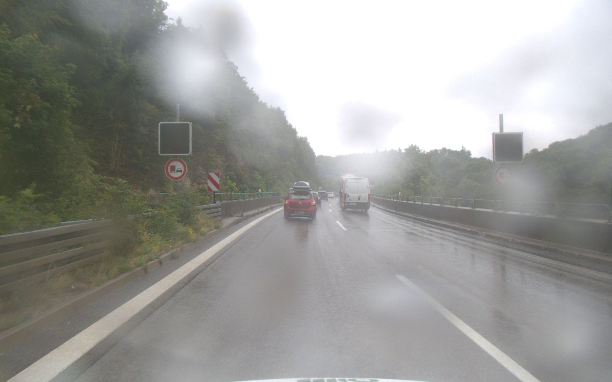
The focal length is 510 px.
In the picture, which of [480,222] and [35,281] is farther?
[480,222]

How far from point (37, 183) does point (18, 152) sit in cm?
100

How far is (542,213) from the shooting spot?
1889 centimetres

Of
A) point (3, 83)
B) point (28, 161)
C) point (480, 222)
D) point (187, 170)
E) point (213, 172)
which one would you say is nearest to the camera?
point (3, 83)

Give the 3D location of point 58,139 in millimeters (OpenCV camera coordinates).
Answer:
(-6891, -1261, 14023)

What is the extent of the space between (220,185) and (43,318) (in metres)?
16.3

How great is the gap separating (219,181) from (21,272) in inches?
622

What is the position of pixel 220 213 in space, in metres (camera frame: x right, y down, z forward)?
(-3.14, 0.84, 17.85)

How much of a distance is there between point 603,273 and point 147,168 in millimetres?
13650

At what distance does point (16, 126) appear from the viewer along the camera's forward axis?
39.1ft

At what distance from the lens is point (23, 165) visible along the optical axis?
42.2ft

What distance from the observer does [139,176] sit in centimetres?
1731

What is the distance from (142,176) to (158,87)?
293 centimetres

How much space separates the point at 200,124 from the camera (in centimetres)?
1763

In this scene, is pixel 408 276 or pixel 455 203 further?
pixel 455 203

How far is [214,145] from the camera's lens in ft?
58.4

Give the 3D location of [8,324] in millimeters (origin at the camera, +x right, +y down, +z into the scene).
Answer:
(-3149, 1354, 5358)

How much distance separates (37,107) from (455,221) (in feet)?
47.4

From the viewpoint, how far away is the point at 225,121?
17.9 m

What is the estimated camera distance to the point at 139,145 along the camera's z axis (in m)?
17.3

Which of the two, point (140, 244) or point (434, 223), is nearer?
point (140, 244)

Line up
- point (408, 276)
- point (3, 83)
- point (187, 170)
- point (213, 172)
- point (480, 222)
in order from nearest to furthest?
point (408, 276) < point (3, 83) < point (187, 170) < point (480, 222) < point (213, 172)

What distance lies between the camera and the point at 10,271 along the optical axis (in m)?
6.09
